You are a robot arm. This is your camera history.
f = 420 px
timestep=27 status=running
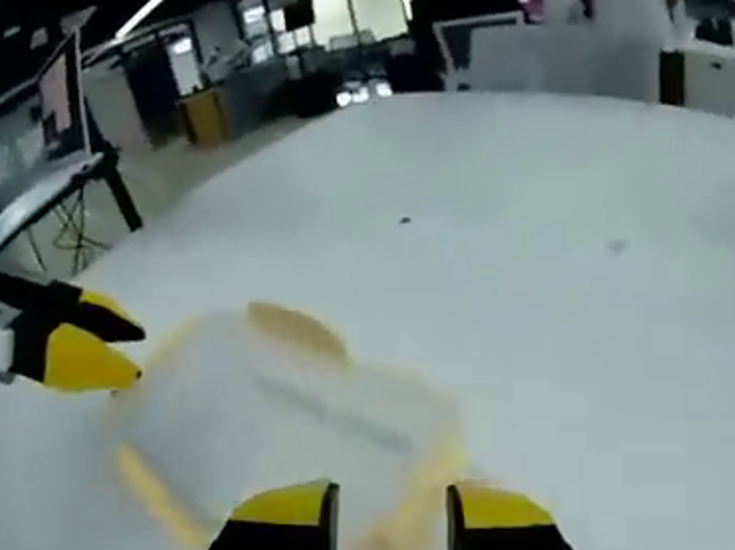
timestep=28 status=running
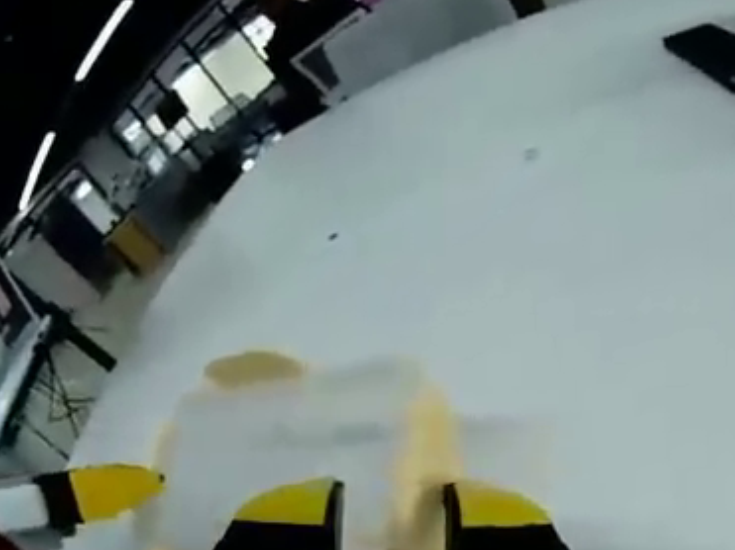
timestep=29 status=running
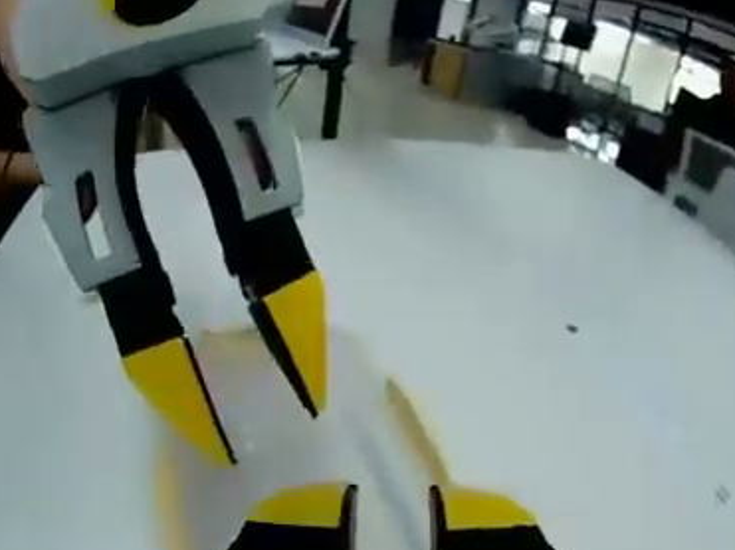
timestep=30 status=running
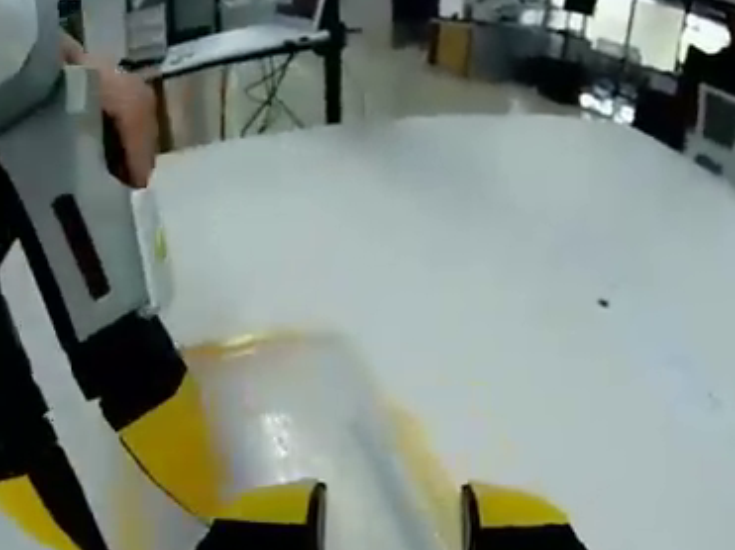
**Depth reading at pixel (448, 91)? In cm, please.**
402.9

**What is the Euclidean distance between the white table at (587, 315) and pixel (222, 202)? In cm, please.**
38.0

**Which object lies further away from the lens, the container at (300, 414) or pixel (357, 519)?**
container at (300, 414)

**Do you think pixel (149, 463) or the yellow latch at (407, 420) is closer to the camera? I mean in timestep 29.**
pixel (149, 463)

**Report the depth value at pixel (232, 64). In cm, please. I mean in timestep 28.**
483.9

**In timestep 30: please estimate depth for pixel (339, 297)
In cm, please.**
31.5

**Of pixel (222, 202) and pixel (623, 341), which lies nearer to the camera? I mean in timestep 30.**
pixel (623, 341)

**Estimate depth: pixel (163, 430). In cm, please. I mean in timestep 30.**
9.3

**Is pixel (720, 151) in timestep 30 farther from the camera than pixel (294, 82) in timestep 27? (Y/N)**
N.

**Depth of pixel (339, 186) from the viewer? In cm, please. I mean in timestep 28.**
53.8

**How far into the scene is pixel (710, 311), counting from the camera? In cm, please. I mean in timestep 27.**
22.9

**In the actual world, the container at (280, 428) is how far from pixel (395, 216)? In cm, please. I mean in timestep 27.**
26.5

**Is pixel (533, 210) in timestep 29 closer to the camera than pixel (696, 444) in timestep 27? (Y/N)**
N.

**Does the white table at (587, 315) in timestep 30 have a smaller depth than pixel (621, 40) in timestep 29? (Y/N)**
Y.

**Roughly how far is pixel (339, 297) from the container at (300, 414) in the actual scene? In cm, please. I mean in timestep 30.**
10.6

